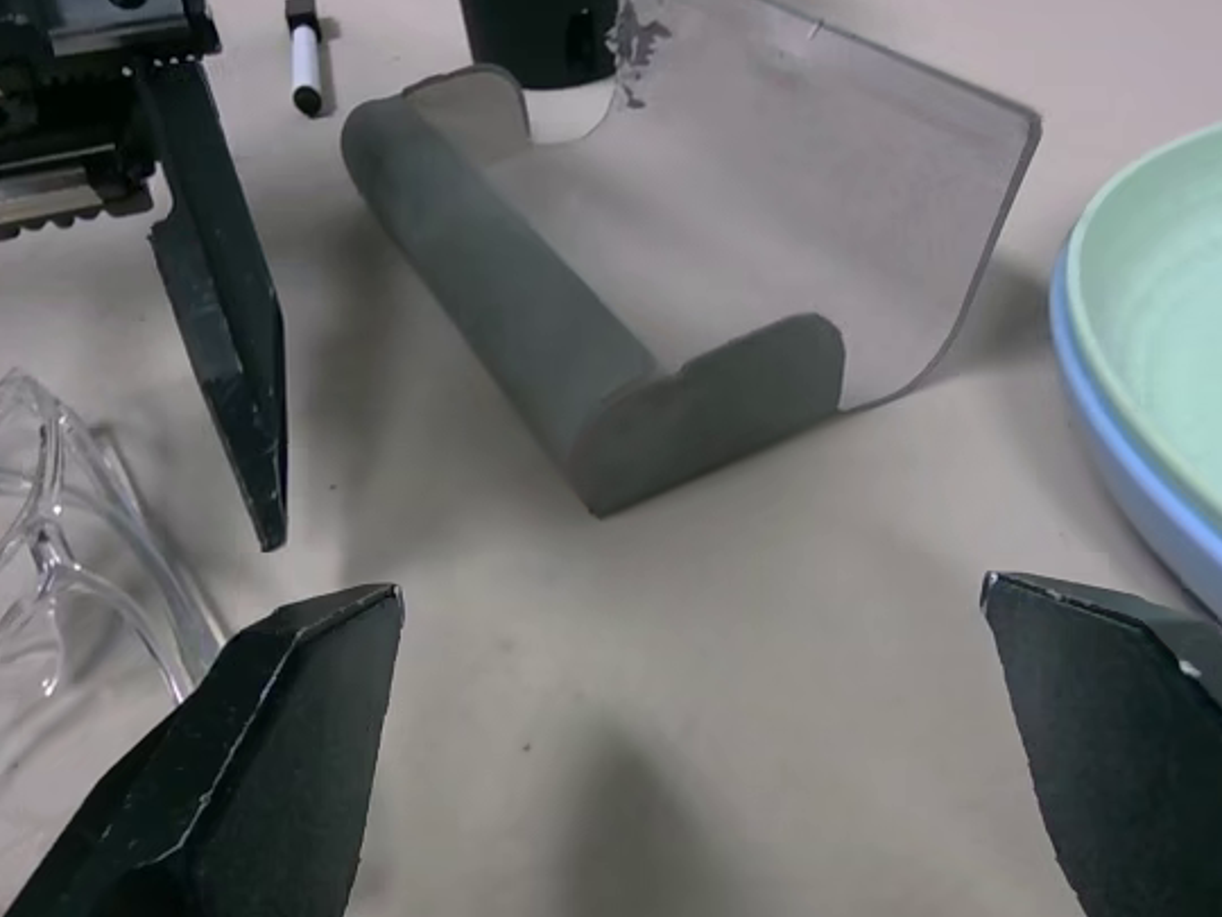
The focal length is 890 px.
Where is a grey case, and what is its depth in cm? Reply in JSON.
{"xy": [670, 225], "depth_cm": 22.8}
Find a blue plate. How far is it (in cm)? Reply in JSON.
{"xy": [1146, 530], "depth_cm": 14.5}
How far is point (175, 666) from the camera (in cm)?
14.8
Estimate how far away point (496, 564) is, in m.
0.16
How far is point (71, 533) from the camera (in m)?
0.17
